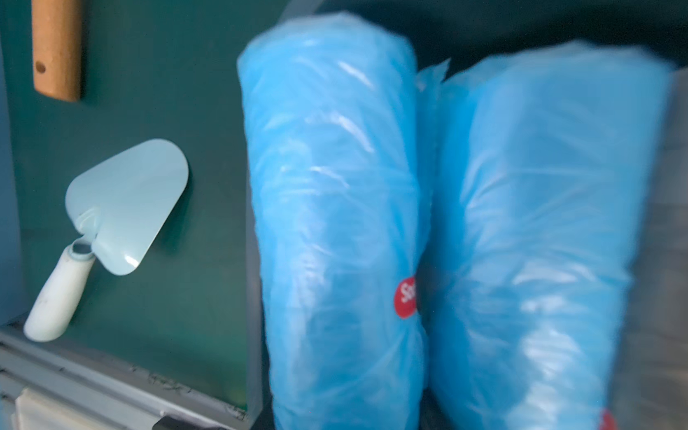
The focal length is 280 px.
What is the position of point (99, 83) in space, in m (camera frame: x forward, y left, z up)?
(0.211, 0.183, 0.092)

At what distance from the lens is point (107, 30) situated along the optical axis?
0.667 ft

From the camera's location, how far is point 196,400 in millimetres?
211

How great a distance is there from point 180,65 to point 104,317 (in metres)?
0.206

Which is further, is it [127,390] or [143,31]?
[127,390]

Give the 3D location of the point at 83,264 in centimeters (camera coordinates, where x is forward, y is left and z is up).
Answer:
(19.5, 18.6, -3.3)

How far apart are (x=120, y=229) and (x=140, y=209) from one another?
0.017 metres

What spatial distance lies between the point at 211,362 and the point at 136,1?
9.55 inches

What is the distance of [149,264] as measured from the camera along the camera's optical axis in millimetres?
212

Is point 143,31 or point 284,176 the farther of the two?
point 143,31

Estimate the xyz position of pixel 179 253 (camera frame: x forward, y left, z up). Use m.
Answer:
(0.203, 0.122, -0.027)

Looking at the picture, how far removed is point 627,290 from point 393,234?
0.175ft

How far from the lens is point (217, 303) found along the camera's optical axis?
19.7cm

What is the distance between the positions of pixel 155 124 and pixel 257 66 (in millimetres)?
179

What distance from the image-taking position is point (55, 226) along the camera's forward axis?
0.798ft

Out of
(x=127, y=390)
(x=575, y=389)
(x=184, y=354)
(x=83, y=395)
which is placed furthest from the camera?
(x=83, y=395)

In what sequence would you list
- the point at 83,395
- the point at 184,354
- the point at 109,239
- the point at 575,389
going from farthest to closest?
1. the point at 83,395
2. the point at 184,354
3. the point at 109,239
4. the point at 575,389

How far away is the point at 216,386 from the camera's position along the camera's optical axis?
0.673 feet

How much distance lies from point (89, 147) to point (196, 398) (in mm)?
205

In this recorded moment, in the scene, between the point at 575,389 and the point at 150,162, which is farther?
the point at 150,162

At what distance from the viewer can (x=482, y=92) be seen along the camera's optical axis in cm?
6.4

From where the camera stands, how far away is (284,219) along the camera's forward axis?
0.062m

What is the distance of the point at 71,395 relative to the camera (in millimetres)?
261
